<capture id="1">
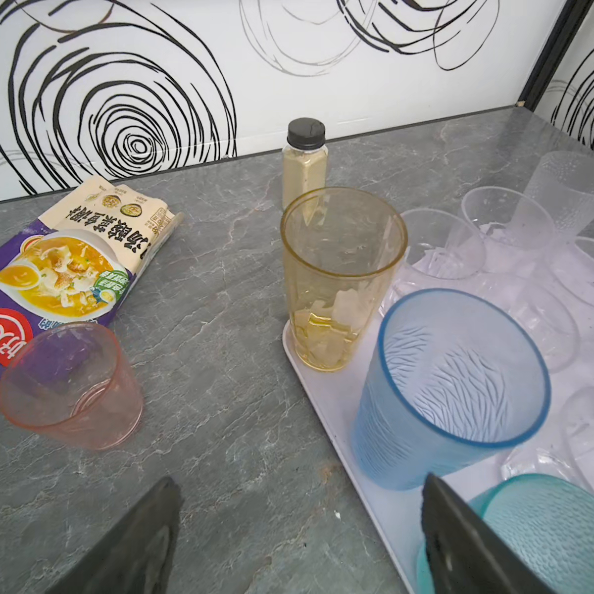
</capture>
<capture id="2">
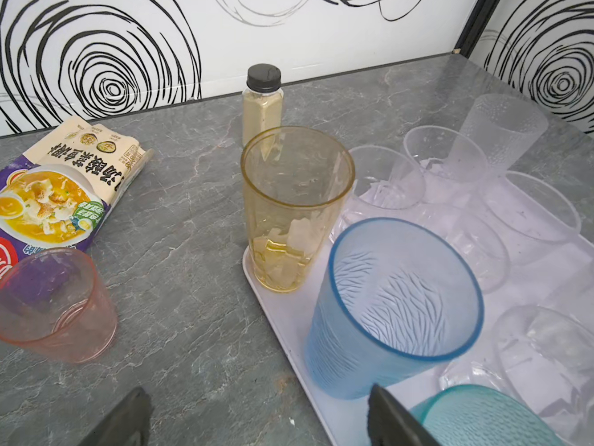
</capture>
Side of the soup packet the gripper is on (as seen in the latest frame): right
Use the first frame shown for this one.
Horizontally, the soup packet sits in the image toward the left.
